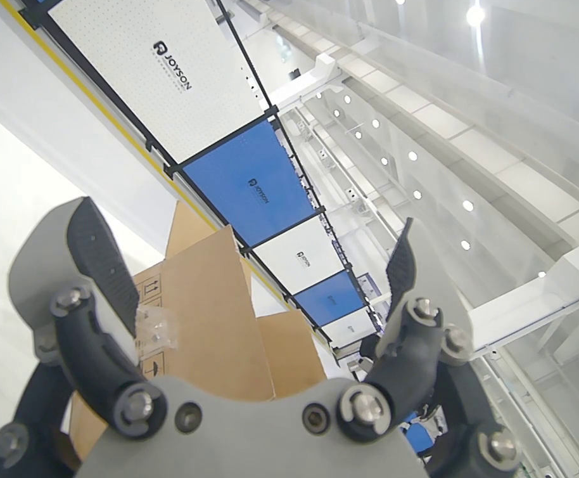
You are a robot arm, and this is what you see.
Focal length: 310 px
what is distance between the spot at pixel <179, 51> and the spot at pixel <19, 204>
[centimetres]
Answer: ~212.4 centimetres
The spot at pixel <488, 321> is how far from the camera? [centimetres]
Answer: ~736.5 centimetres
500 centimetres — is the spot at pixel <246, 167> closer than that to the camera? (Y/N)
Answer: Y
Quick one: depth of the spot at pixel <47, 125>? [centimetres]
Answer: ~134.0 centimetres
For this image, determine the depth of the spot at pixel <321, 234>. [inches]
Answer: ~158.0 inches
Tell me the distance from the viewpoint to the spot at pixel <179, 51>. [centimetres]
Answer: ~201.0 centimetres
